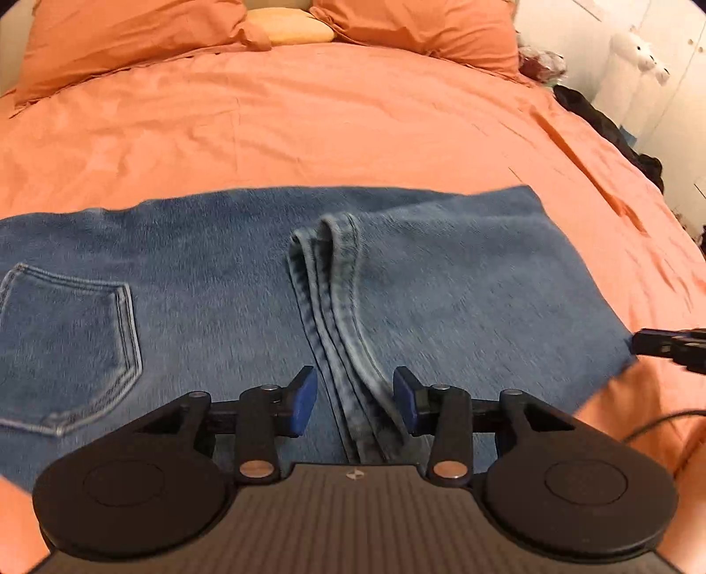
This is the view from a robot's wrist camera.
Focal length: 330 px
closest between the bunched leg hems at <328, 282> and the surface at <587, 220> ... bunched leg hems at <328, 282>
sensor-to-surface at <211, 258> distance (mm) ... 205
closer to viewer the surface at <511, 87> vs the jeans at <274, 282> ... jeans at <274, 282>
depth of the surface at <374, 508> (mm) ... 50
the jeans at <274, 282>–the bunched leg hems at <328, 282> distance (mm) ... 43
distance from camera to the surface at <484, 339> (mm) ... 178
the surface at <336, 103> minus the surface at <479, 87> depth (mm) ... -168
